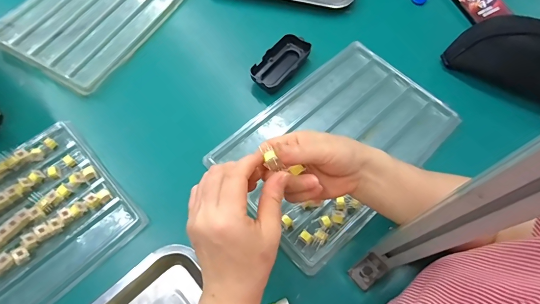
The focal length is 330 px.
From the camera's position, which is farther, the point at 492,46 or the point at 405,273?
the point at 492,46

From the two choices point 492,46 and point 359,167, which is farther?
point 492,46

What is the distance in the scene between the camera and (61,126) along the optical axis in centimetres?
46.5

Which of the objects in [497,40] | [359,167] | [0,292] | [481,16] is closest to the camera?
[359,167]

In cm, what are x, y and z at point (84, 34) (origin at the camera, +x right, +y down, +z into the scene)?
(-32.2, -20.5, 57.3)

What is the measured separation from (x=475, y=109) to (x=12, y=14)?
792 millimetres

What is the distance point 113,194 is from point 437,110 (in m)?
0.48

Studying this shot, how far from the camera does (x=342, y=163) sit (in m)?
0.31

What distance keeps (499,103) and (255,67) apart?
0.38 meters

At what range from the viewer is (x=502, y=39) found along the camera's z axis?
469mm

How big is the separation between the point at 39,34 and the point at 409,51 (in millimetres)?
629

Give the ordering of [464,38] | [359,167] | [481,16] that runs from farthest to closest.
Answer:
[481,16] → [464,38] → [359,167]

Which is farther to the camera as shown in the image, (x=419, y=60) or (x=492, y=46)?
(x=419, y=60)

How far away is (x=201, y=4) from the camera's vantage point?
0.61 m

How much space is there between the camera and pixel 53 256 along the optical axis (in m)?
0.38

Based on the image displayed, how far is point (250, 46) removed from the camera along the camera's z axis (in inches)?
26.16

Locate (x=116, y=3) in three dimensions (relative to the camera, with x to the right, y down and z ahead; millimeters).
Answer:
(-281, -272, 605)

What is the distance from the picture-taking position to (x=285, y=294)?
0.39 metres

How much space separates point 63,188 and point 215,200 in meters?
0.29

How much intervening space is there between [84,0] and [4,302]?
19.69 inches

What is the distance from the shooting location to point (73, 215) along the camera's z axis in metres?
0.41

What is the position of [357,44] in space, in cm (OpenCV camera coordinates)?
(14.6, -18.0, 55.2)

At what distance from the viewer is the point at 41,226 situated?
397mm
